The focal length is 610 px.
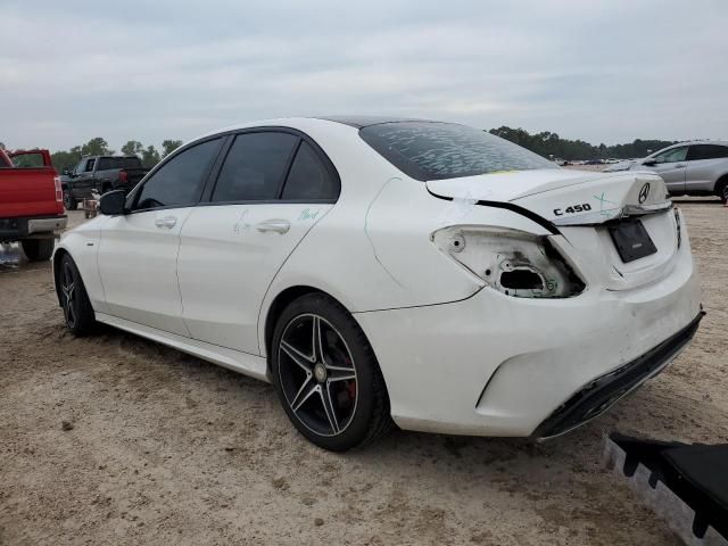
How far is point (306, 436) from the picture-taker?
289cm

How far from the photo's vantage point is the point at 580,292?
216 centimetres

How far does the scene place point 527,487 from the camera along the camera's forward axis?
250cm

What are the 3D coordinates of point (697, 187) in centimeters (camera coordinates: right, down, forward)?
(834, -215, 1529)

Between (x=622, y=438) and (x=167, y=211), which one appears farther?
(x=167, y=211)

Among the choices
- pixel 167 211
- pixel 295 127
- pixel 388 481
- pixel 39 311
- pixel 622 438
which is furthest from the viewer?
pixel 39 311

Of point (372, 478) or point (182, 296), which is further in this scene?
point (182, 296)

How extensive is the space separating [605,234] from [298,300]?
1332mm

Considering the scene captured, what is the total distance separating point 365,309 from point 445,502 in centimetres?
82

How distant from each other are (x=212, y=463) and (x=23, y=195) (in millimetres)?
6991

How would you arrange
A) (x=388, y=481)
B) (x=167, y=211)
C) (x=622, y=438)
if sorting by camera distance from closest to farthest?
(x=622, y=438) < (x=388, y=481) < (x=167, y=211)

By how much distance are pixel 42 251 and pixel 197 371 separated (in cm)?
705

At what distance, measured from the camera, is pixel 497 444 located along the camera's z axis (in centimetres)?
287

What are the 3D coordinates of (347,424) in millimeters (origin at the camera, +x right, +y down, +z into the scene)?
(-72, 664, 2676)

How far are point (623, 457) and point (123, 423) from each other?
2448mm

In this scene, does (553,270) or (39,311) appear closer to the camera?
(553,270)

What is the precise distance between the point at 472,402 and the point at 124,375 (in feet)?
8.57

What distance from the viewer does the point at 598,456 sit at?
271 cm

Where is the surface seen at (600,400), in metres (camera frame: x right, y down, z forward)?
(0.83, 0.45, 2.15)

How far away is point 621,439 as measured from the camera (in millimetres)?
2107

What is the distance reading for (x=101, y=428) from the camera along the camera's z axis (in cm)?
319

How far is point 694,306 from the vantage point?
9.08 feet

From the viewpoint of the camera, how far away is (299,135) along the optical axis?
10.1ft
